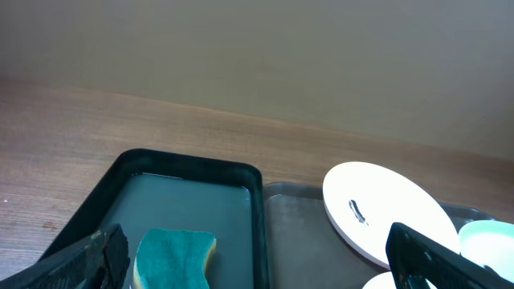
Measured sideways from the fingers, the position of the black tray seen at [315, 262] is 0.067 m right.
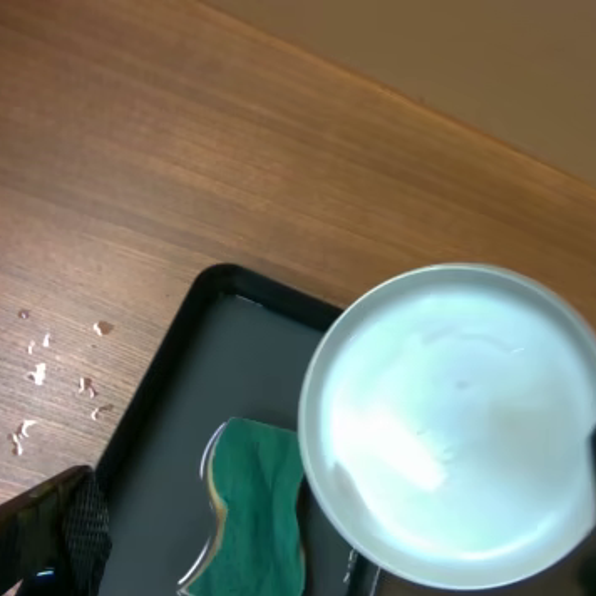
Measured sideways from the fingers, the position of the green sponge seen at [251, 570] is 0.077 m left.
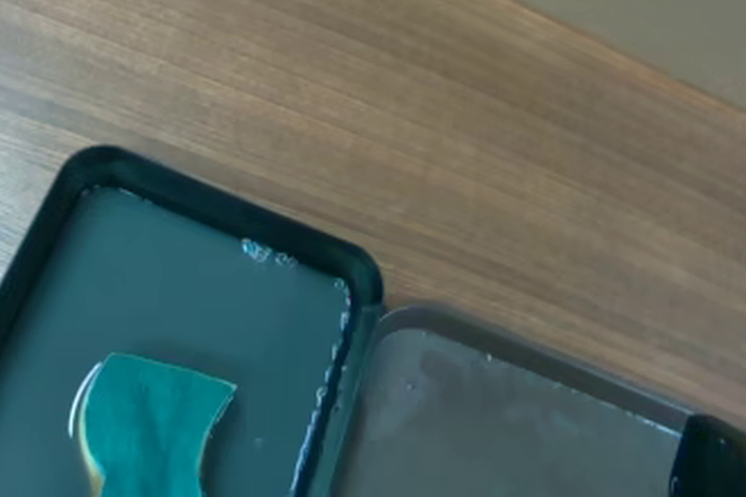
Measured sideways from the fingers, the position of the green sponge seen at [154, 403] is 0.076 m left.
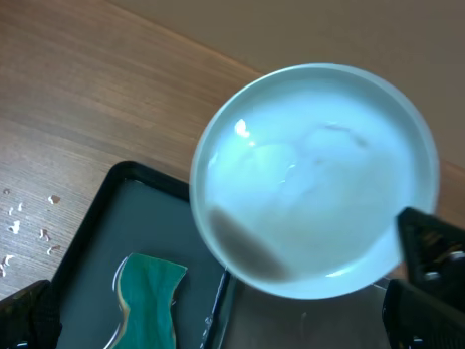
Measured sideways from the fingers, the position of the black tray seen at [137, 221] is 0.105 m left.
